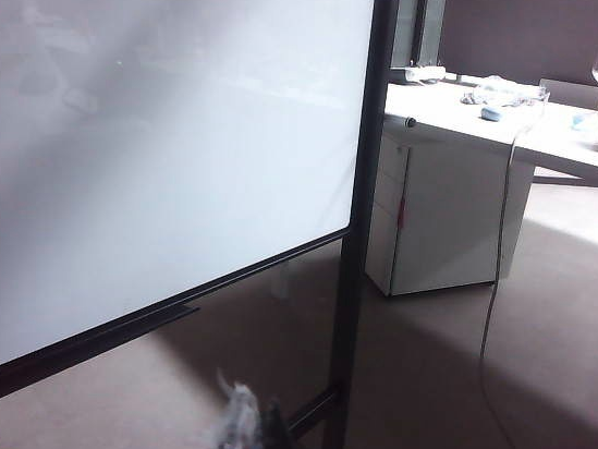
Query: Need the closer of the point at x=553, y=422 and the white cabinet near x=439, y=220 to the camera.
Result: the point at x=553, y=422
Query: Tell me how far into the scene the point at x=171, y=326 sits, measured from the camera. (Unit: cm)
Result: about 165 cm
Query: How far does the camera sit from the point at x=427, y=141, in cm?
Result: about 165 cm
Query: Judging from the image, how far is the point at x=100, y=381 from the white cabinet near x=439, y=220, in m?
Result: about 1.23 m
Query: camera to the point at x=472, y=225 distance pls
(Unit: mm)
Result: about 1856 mm
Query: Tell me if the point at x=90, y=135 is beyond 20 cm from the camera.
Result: yes
